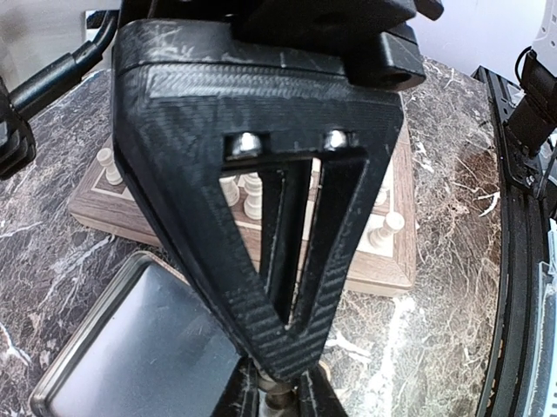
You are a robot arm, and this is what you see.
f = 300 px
Question: Compute the distance along the gripper's forward axis from the finger tips to the square wooden chessboard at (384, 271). Answer in centimeters.
Answer: 10.2

Question: lateral offset of the square wooden chessboard from the gripper fingers in centimeters? Count right as positive.
Answer: 7.7

